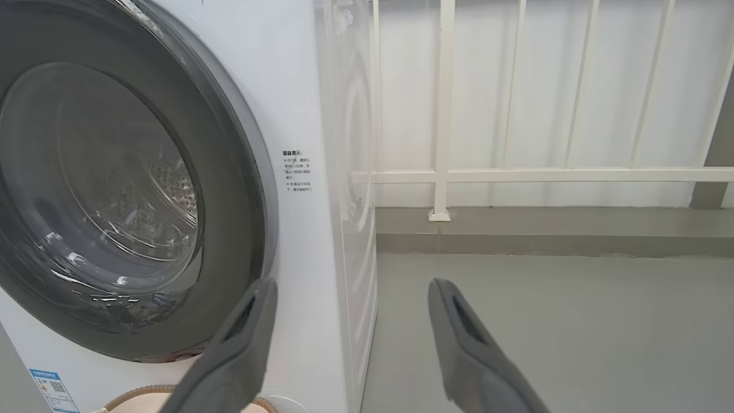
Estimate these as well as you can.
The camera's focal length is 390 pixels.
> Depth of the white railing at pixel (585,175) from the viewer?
around 125.1 cm
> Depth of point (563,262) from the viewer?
around 115.7 cm
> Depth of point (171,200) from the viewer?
around 49.1 cm
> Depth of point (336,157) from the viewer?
around 45.2 cm
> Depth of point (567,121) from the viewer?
around 129.1 cm
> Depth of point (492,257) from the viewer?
around 120.5 cm
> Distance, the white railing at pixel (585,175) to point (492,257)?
around 39.3 cm
